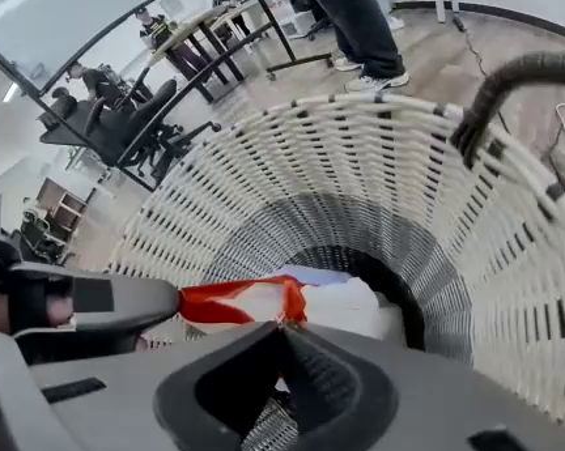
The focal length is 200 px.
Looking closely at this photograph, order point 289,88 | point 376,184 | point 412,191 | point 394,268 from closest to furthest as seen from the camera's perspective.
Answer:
point 412,191 → point 376,184 → point 394,268 → point 289,88

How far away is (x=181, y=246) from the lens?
0.890 ft

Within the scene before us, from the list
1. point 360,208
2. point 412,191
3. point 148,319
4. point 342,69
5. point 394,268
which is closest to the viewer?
point 148,319

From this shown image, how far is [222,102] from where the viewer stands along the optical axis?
1.665m

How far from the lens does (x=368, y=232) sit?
0.283 meters

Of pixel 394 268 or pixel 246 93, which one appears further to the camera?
pixel 246 93

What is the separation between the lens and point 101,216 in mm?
2206

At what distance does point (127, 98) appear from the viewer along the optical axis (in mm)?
1173

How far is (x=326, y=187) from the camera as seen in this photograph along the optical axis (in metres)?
0.261

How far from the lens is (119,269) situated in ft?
0.664

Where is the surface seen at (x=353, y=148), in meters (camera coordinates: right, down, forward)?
(0.069, -0.075, 0.178)

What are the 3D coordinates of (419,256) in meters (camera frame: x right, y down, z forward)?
(0.169, 0.039, 0.216)

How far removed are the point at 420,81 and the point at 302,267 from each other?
3.034ft

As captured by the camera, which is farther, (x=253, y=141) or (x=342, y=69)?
(x=342, y=69)

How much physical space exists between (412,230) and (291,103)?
0.187 m

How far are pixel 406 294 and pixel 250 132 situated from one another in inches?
13.42

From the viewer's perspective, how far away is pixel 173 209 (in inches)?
9.90

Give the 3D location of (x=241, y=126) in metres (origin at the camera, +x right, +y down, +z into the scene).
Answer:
(-0.048, -0.115, 0.214)

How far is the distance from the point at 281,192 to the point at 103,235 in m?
2.347

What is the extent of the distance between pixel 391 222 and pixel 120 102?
1955 millimetres

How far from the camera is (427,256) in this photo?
20.3cm

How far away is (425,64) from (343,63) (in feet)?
1.658
